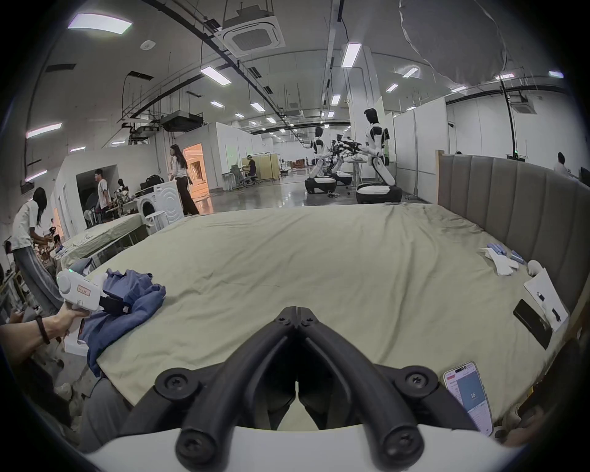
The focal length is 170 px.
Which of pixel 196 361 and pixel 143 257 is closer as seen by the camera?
pixel 196 361

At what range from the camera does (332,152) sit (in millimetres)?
3621

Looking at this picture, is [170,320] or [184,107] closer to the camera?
[170,320]

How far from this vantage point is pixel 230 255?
0.570 meters

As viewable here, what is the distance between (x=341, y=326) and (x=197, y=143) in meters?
8.598

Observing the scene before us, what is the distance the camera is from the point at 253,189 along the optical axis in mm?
6222

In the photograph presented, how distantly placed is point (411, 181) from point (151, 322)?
410.9 centimetres

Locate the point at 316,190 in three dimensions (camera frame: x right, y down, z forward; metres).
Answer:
(0.508, -1.078, 3.980)

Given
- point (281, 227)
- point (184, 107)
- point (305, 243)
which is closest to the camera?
point (305, 243)

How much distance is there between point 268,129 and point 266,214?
794.8 cm

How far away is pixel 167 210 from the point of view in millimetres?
2339

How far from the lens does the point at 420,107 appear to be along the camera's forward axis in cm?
198.5

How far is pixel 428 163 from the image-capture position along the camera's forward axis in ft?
7.435

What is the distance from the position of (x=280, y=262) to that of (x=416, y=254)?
0.419 m

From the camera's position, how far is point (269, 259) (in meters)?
0.525

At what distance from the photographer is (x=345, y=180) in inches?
187.59

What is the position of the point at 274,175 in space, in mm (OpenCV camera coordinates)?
(-937, -2774, 7719)

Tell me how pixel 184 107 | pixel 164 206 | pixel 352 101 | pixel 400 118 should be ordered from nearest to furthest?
1. pixel 164 206
2. pixel 400 118
3. pixel 352 101
4. pixel 184 107

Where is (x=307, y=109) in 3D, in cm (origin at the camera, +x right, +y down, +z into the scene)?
(64.3, -620.6, 712.1)

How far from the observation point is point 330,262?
47.8cm

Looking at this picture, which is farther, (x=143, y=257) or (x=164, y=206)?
(x=164, y=206)

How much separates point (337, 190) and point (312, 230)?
378.5 centimetres

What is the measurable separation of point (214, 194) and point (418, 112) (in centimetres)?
724.8
